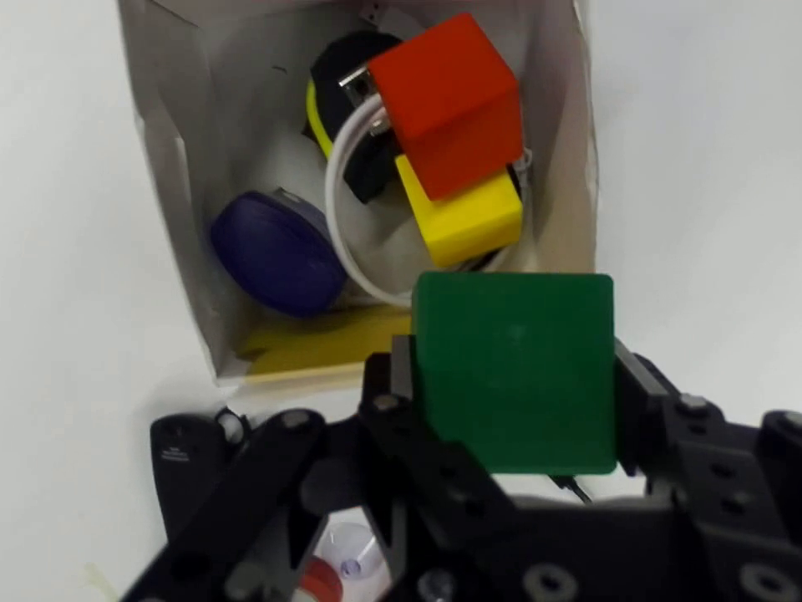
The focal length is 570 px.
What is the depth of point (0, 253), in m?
0.355
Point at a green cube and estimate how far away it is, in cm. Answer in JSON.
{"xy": [516, 375], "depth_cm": 14.7}
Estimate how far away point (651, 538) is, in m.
0.084
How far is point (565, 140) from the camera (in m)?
0.262
